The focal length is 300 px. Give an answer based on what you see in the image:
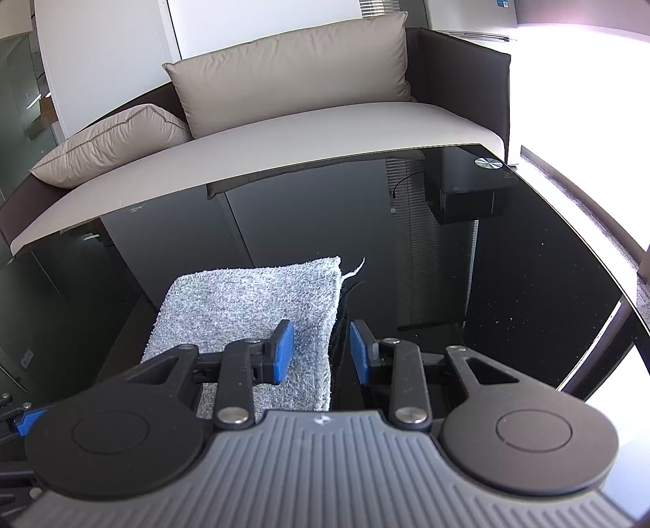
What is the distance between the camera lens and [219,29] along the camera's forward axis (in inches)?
42.01

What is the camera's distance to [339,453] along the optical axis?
4.9 centimetres

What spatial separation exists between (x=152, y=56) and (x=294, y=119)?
1.002m

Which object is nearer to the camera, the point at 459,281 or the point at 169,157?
the point at 459,281

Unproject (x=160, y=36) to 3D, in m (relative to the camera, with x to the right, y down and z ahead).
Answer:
(-0.822, -1.120, 1.043)

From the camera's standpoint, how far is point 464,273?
20.1 centimetres

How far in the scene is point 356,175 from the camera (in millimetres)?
362

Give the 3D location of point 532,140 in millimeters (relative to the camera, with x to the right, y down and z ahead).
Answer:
(1082, -608, 1194)

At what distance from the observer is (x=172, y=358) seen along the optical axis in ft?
0.265

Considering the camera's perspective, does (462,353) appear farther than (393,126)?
No

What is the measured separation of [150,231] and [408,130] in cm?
56.7

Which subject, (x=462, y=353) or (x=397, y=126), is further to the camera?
(x=397, y=126)

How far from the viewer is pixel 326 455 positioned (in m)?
0.048

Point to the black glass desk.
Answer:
[528, 264]

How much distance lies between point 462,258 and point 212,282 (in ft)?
0.614

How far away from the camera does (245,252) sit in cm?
27.4

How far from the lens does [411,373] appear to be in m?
0.072

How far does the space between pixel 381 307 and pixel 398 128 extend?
22.86 inches
